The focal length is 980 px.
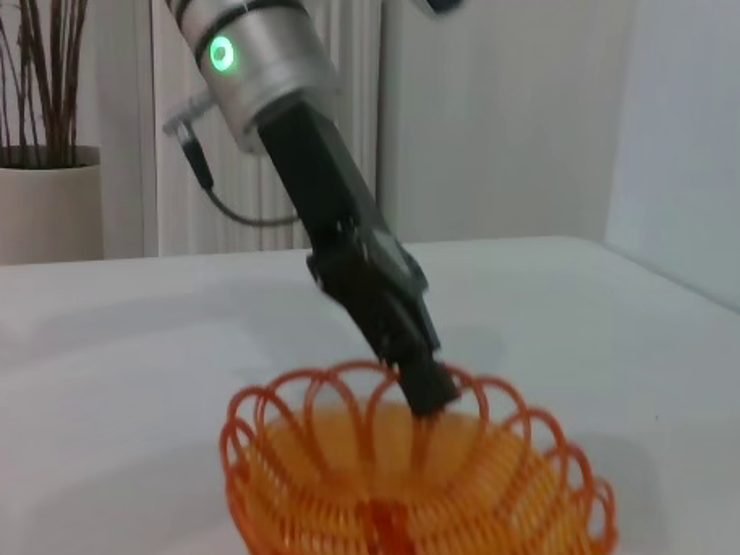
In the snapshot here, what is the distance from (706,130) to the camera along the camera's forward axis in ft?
2.420

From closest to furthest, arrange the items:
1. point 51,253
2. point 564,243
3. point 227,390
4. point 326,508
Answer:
point 326,508, point 227,390, point 564,243, point 51,253

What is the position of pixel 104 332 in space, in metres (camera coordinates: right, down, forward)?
(-0.167, 0.035, 0.623)

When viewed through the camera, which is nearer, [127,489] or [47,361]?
[127,489]

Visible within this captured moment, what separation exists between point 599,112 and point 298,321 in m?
0.414

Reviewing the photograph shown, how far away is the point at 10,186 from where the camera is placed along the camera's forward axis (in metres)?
1.948

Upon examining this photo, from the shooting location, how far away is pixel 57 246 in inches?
78.85

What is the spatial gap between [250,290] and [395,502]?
34.3cm

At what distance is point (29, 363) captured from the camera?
1.868 feet

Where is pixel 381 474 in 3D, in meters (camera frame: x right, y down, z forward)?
(0.005, 0.081, 0.401)

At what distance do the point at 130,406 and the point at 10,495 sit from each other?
0.097m

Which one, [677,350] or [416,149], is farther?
[416,149]

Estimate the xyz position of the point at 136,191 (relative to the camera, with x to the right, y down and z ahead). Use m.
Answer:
(-0.434, -0.160, 1.833)

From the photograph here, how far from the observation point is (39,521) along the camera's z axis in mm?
409

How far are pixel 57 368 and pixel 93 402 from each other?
0.055 meters

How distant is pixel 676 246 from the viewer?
780 millimetres

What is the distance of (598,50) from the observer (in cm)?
91.2

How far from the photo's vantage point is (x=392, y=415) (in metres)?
0.403

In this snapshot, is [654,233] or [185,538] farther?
[654,233]

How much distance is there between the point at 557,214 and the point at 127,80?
107.6 centimetres

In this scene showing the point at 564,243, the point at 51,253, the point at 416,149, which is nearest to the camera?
the point at 564,243

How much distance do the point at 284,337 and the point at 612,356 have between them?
8.11 inches

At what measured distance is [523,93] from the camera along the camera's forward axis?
42.04 inches
